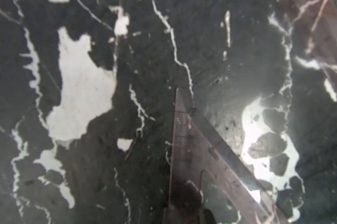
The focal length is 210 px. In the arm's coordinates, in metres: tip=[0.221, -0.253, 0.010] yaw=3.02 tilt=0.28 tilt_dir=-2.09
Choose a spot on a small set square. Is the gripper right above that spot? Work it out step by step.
Small set square: pixel (217, 165)
Spot straight below the gripper: (184, 217)
Gap right in the image ≈ 0.014 m
Gap up in the image ≈ 0.024 m
Image right, in the arm's axes = (cos(yaw), sin(yaw)) = (cos(3.02), sin(3.02)) = (-0.993, 0.121)
Image up, in the arm's axes = (-sin(yaw), cos(yaw)) = (-0.121, -0.993)
Move = gap right × image right + gap up × image up = 0.014 × (-0.993, 0.121) + 0.024 × (-0.121, -0.993) = (-0.017, -0.022) m
New position = tip + move = (0.221, -0.253) + (-0.017, -0.022) = (0.204, -0.275) m
Length of the move = √((-0.017)² + (-0.022)²) = 0.028 m
Lined up (within 0.02 m)? 0.028 ≥ 0.02, so no
